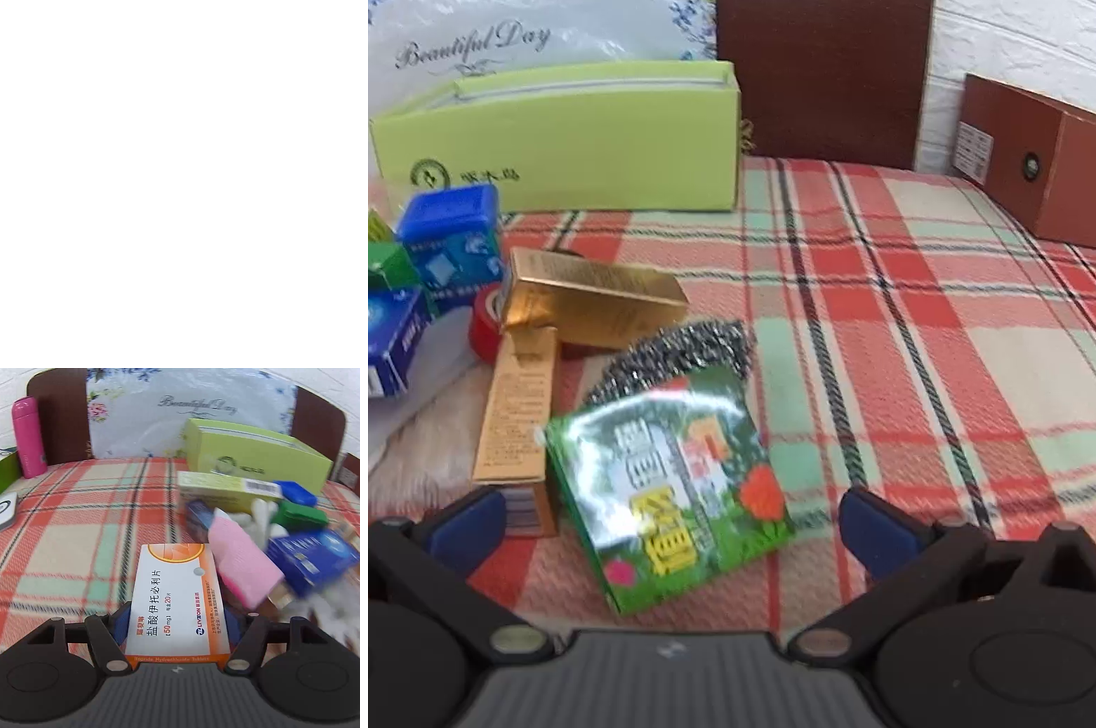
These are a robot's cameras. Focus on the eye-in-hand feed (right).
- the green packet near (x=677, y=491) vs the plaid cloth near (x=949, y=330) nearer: green packet
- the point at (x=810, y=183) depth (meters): 0.41
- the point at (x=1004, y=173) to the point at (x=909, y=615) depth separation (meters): 0.34
